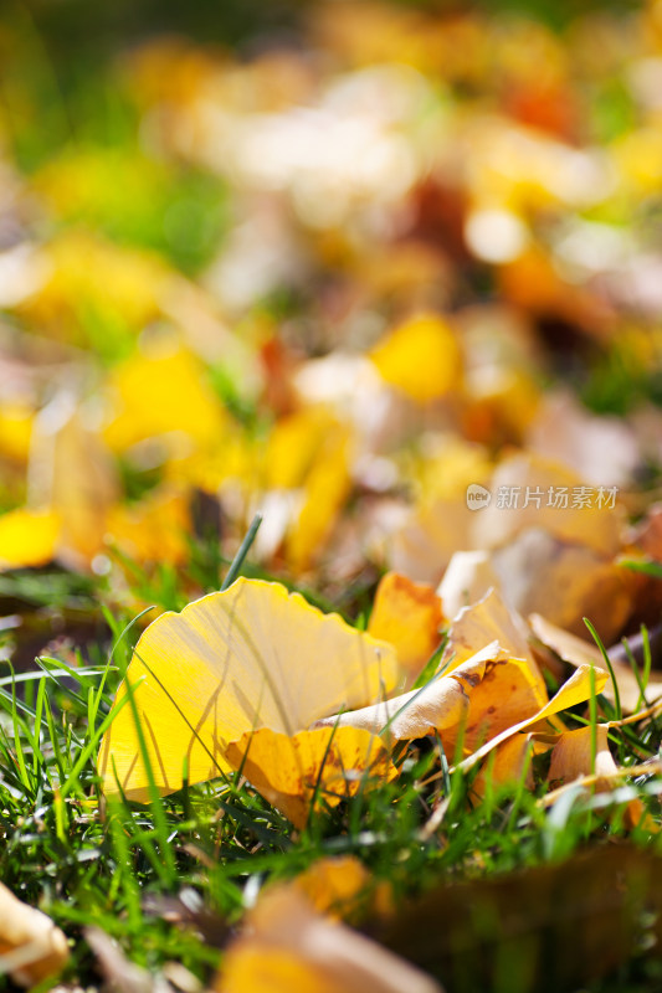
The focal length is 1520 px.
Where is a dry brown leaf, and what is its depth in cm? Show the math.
Position in the image: (421, 704)
Opposite edges: (317, 726), (501, 654)
Span in the image = sqrt((501 - 317)^2 + (726 - 654)^2) = 198 px
Actual span: about 4.0 cm
Depth = focal length * actual span / span in the image = 1520 * 4.0 / 198 = 30.7 cm
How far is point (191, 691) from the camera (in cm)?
30.7
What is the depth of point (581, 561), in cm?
35.2
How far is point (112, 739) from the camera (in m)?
0.31
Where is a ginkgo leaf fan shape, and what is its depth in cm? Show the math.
Position in the image: (234, 683)
Opposite edges: (102, 742), (365, 633)
Span in the image = sqrt((365 - 102)^2 + (742 - 633)^2) = 285 px
Actual span: about 5.8 cm
Depth = focal length * actual span / span in the image = 1520 * 5.8 / 285 = 30.9 cm
